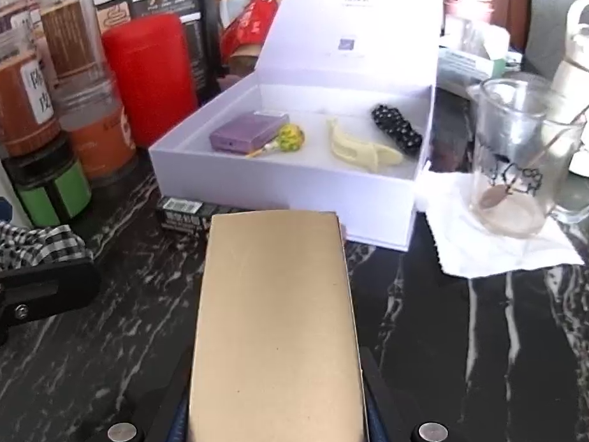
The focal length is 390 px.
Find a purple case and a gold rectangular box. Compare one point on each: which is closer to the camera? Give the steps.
Purple case: pixel (245, 132), depth ≈ 39.9 cm
Gold rectangular box: pixel (277, 428), depth ≈ 8.8 cm
Depths: 8.8 < 39.9
Closer: gold rectangular box
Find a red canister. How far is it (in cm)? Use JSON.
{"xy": [146, 51], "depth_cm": 37.1}
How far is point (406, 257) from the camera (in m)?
0.28
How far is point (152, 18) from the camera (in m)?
0.38
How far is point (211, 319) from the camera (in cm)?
10.9
